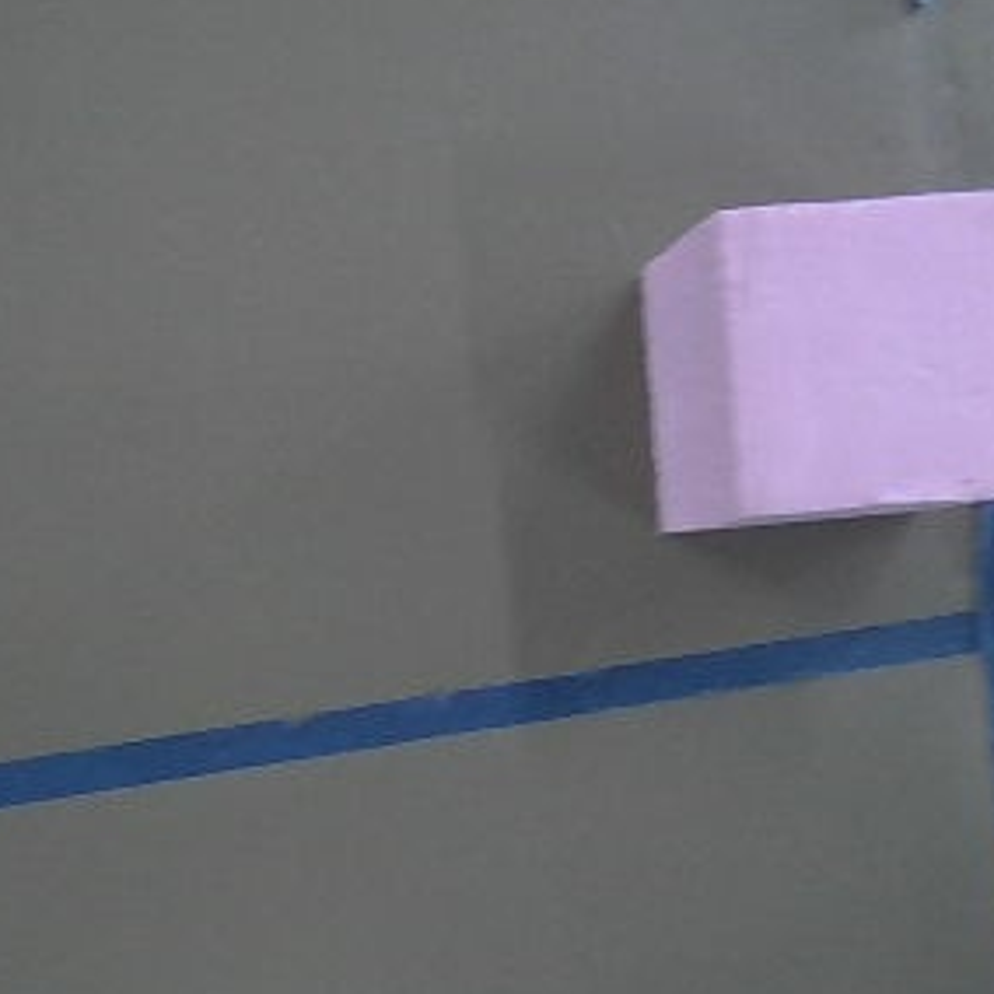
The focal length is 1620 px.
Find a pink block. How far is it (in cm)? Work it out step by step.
Location: (834, 344)
Opposite edges: (829, 205), (853, 512)
Span in pixels = sqrt((853 - 829)**2 + (512 - 205)**2) = 308 px
Real span ~ 6.0 cm
Distance = focal length * real span / span in pixels = 1620 * 6.0 / 308 = 31.6 cm
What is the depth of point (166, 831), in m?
0.354
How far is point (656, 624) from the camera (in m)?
0.371
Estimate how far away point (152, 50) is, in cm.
35.4
